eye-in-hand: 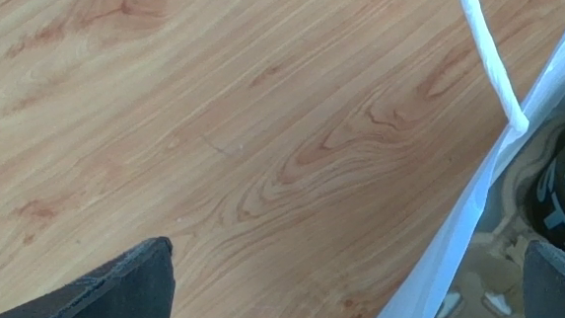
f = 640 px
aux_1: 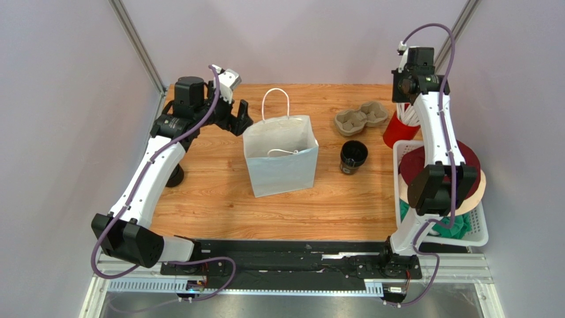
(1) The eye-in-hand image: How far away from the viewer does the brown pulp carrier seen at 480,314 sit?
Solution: The image puts the brown pulp carrier seen at 480,314 at a depth of 41.6 centimetres.
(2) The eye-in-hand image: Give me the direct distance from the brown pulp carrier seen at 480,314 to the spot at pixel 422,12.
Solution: The segment joining the brown pulp carrier seen at 480,314 and the spot at pixel 422,12 has a length of 22.4 centimetres.
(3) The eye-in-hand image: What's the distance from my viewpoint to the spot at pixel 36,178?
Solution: The camera's distance to the spot at pixel 36,178 comes out to 46.4 centimetres.
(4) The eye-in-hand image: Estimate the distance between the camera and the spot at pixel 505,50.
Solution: The estimated depth of the spot at pixel 505,50 from the camera is 46.3 centimetres.
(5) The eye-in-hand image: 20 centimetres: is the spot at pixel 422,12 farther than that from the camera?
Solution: Yes.
